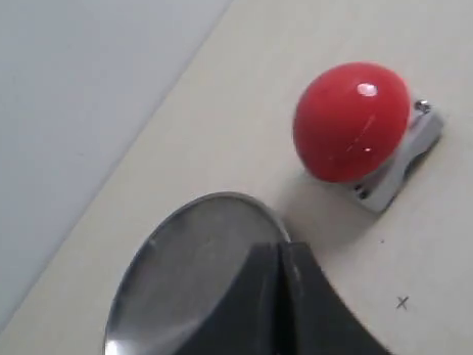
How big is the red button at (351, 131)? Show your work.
Real size ≈ 7.8 cm
Edges: (351, 62), (351, 180)
Size in the image = 180 - 62 = 118 px
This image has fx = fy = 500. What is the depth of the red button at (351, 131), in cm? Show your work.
Depth = focal length × real size / size in the image = 500 × 7.8 / 118 = 33.1 cm
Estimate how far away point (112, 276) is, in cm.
49.5
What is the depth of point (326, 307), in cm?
8.6
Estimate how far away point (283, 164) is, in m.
0.431
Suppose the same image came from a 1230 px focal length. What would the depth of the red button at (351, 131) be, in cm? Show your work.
Depth = focal length × real size / size in the image = 1230 × 7.8 / 118 = 81.3 cm
